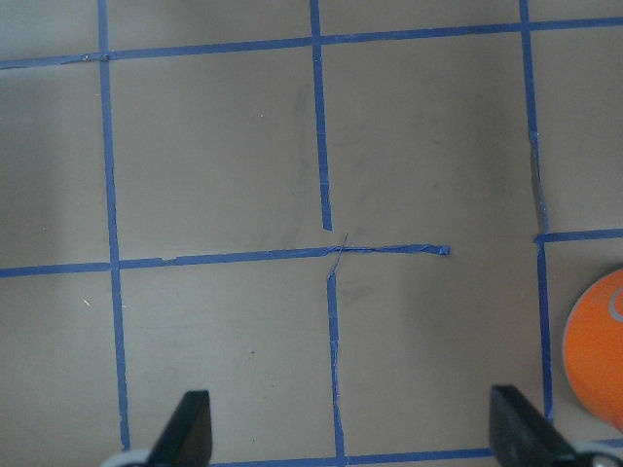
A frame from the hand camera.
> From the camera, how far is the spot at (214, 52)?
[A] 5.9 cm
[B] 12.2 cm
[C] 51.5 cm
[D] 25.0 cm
C
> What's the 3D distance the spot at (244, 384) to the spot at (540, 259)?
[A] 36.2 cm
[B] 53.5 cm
A
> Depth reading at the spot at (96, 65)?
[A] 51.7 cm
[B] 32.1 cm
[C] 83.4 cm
A
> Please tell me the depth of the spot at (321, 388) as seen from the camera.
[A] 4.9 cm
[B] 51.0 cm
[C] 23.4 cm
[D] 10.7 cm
B
